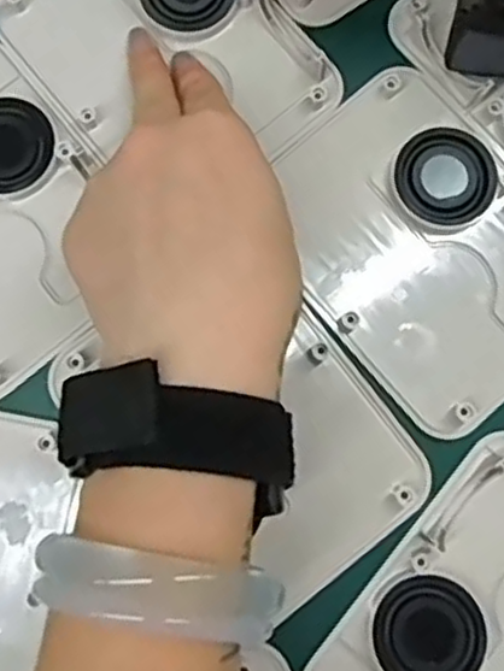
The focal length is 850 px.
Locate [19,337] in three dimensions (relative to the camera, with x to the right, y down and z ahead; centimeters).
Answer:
(-8.9, 0.0, 32.5)

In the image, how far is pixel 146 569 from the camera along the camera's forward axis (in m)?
0.216

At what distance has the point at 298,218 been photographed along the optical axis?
32.9 cm

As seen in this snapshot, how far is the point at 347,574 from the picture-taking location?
0.318 metres

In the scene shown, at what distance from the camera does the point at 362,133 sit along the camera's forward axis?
0.333m

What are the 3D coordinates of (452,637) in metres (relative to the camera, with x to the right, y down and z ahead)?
(0.070, 0.105, 0.311)

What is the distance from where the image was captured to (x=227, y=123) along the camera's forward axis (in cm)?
26.4

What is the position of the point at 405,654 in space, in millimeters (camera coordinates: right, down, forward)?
(54, 110, 310)

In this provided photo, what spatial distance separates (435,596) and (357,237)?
133 millimetres

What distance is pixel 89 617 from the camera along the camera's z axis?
21.7 cm

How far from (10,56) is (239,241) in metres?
0.159

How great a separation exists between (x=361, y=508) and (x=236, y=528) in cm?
10.6

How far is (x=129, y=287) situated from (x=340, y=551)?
139 mm

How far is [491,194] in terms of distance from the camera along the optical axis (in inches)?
12.79

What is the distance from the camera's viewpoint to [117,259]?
0.798ft

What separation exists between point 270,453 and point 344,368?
9.1 cm

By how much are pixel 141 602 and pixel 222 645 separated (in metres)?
0.024

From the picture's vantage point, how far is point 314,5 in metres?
0.335
